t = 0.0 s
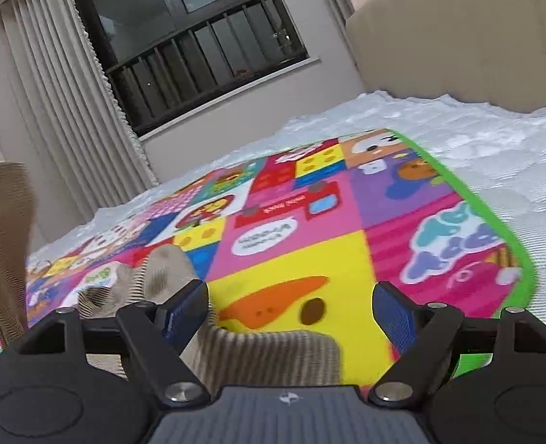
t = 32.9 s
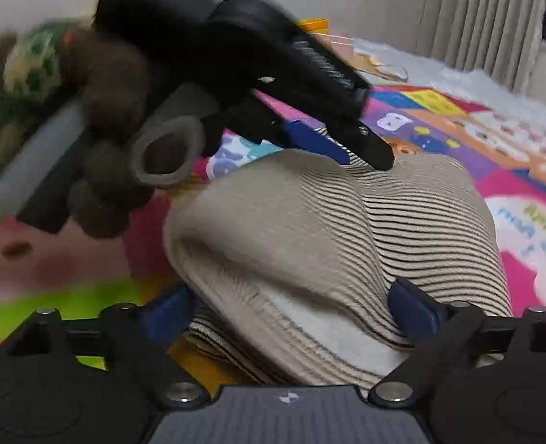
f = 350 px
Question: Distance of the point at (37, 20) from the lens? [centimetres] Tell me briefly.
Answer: Approximately 78.2 cm.

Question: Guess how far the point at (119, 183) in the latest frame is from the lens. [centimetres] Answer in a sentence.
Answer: The camera is 12.8 cm from the point at (119, 183) in the latest frame.

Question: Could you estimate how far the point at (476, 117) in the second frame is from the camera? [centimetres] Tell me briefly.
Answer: Close to 53.3 cm.

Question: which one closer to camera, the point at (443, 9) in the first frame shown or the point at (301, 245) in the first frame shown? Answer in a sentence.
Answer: That would be the point at (301, 245) in the first frame shown.

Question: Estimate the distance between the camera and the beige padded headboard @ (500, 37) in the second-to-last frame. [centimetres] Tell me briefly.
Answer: Around 41.8 cm.

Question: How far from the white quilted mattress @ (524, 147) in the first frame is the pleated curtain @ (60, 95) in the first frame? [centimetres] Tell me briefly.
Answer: They're about 247.8 cm apart.

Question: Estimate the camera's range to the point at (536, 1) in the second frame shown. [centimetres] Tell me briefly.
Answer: Maybe 116.6 cm.

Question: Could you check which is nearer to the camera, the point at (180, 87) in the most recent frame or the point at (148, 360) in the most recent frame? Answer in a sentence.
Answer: The point at (148, 360) in the most recent frame is closer.

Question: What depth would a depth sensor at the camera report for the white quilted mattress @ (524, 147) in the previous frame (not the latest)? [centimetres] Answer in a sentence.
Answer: The camera is 32.7 cm from the white quilted mattress @ (524, 147) in the previous frame (not the latest).

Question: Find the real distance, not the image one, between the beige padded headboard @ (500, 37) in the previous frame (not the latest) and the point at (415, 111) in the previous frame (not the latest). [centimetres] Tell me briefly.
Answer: I'd say 28.4 cm.

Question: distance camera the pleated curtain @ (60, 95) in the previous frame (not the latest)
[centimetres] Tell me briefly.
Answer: It's roughly 195.9 cm from the lens.

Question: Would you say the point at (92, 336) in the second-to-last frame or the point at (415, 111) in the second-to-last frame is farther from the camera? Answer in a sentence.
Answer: That would be the point at (415, 111) in the second-to-last frame.

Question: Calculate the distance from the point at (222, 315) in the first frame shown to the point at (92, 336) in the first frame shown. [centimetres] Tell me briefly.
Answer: My estimate is 23.5 cm.

